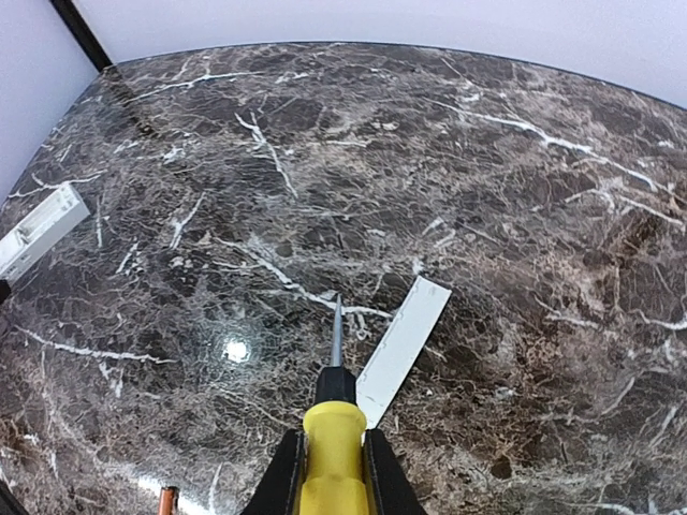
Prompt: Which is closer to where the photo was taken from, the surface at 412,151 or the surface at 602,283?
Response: It's the surface at 602,283.

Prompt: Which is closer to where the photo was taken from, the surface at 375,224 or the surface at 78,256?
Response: It's the surface at 375,224.

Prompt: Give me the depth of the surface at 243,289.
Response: About 12.2in.

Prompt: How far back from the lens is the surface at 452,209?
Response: I'd estimate 12.2in.

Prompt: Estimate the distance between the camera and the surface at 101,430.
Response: Its depth is about 10.5in.

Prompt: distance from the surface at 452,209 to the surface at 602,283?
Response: I get 5.9in.

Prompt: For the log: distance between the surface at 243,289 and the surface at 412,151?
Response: I'd say 8.1in.

